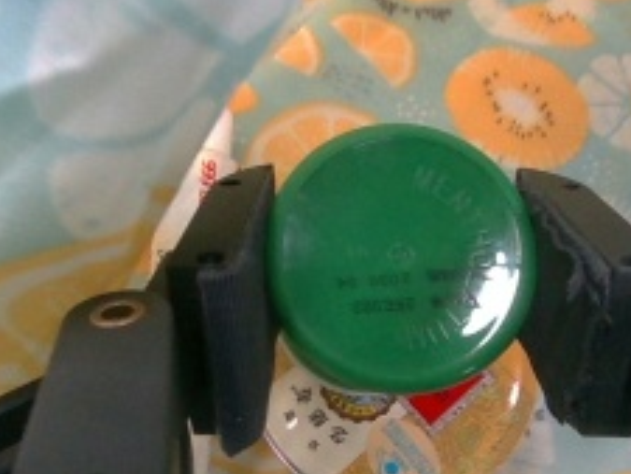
the green lid at pixel (402, 259) camera depth (inches) = 3.8
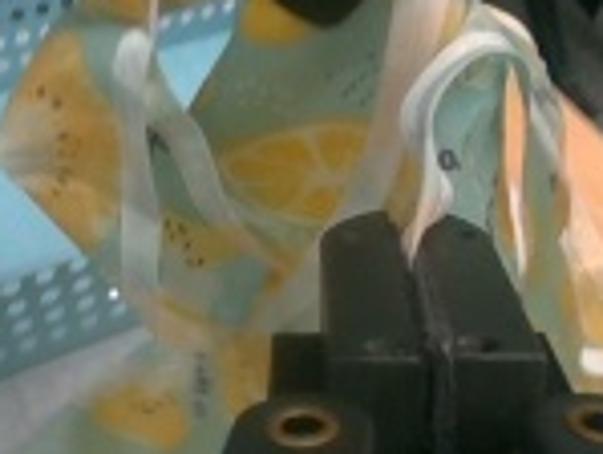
the point at (127, 346) camera depth (inches) = 17.1
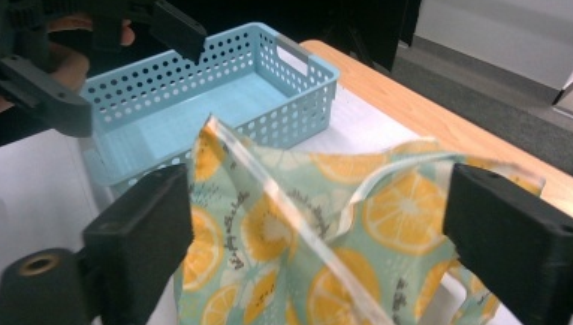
the bag at pixel (301, 238) camera depth (inches) = 6.4
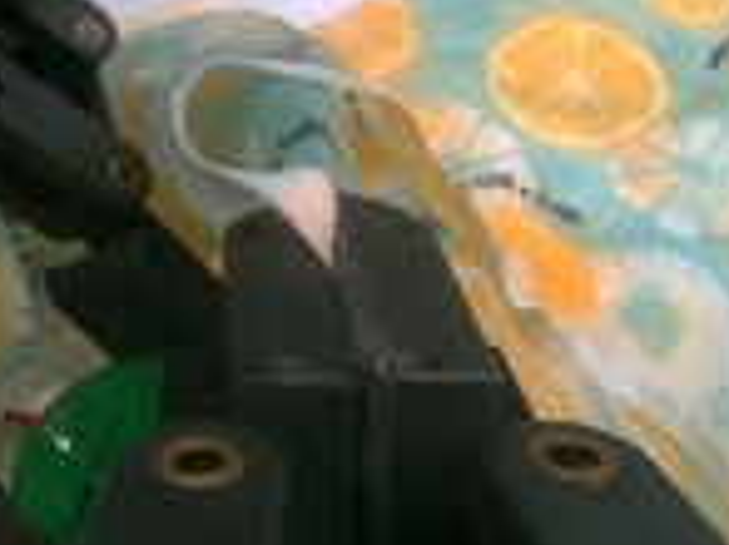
the point at (354, 279) camera depth (inches) = 4.7
